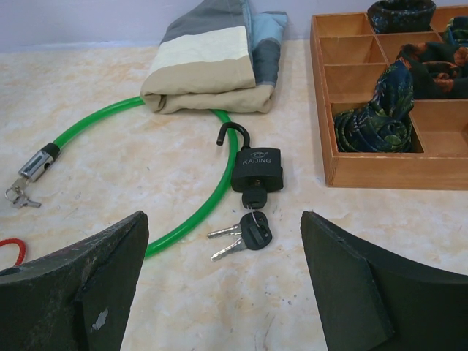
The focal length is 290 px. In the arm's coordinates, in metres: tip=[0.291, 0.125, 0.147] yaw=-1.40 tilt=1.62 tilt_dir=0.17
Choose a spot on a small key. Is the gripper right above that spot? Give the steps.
Small key: pixel (254, 230)
Spot straight below the gripper: (249, 306)
Error right in the image ≈ 0.008 m
Error up in the image ≈ 0.067 m
Image right, in the arm's axes = (cos(yaw), sin(yaw)) = (cos(-1.40), sin(-1.40)) = (0.170, -0.985)
Image up, in the arm's axes = (-sin(yaw), cos(yaw)) = (0.985, 0.170)
Move = error right × image right + error up × image up = 0.008 × (0.170, -0.985) + 0.067 × (0.985, 0.170) = (0.067, 0.004) m
Target = tip + move = (0.291, 0.125) + (0.067, 0.004) = (0.358, 0.129) m
Length of the move = √(0.067² + 0.004²) = 0.067 m
Lined up (within 0.02 m)? 0.067 ≥ 0.02, so no
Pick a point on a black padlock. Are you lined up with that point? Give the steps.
Black padlock: pixel (257, 172)
Spot straight below the gripper: (249, 306)
Error right in the image ≈ 0.017 m
Error up in the image ≈ 0.126 m
Image right, in the arm's axes = (cos(yaw), sin(yaw)) = (cos(-1.40), sin(-1.40)) = (0.170, -0.985)
Image up, in the arm's axes = (-sin(yaw), cos(yaw)) = (0.985, 0.170)
Move = error right × image right + error up × image up = 0.017 × (0.170, -0.985) + 0.126 × (0.985, 0.170) = (0.127, 0.005) m
Target = tip + move = (0.291, 0.125) + (0.127, 0.005) = (0.418, 0.130) m
Length of the move = √(0.127² + 0.005²) = 0.127 m
Lined up (within 0.02 m)? 0.127 ≥ 0.02, so no
